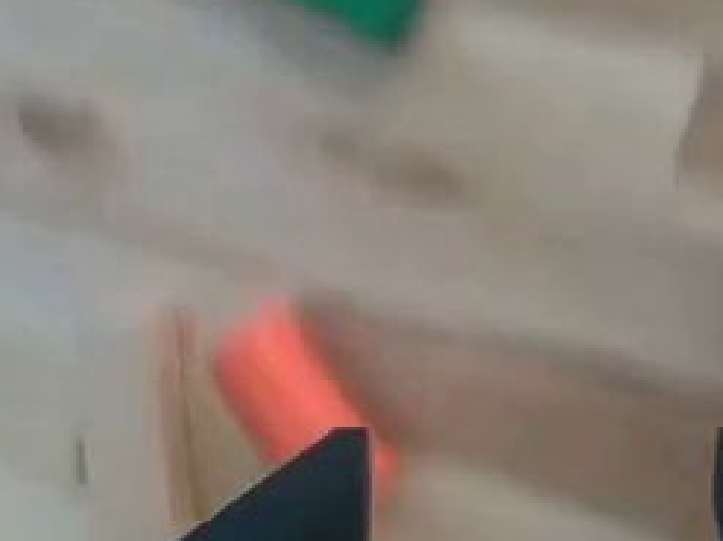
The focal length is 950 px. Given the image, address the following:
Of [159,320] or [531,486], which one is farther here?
[159,320]

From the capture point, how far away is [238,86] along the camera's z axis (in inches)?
12.07

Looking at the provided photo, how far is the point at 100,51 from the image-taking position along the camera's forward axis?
0.33 metres

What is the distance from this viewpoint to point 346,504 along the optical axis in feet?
0.29

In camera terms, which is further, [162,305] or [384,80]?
[162,305]

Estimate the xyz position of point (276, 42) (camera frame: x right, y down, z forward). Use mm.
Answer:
(-25, -71, 302)

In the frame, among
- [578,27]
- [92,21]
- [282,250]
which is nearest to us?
[578,27]

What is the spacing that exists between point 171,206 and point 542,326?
12.7 cm

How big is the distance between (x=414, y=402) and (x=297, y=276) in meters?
0.05

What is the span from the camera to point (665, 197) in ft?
0.84

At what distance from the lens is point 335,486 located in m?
0.09

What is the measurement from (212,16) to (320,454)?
23.9 cm

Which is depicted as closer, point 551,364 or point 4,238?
point 551,364

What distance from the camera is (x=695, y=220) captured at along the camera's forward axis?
0.25 metres

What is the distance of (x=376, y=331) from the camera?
28.9 cm

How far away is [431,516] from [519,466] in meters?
0.03

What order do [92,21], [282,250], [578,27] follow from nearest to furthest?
1. [578,27]
2. [282,250]
3. [92,21]

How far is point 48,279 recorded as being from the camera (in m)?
0.33

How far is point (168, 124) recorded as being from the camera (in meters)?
0.32

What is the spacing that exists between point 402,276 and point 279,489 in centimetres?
20.0

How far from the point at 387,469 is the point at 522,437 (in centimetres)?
4.3

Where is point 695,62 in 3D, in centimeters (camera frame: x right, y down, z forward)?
(9.2, -5.7, 25.4)

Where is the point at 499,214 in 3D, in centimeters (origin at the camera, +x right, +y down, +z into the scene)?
(4.0, -1.6, 27.5)
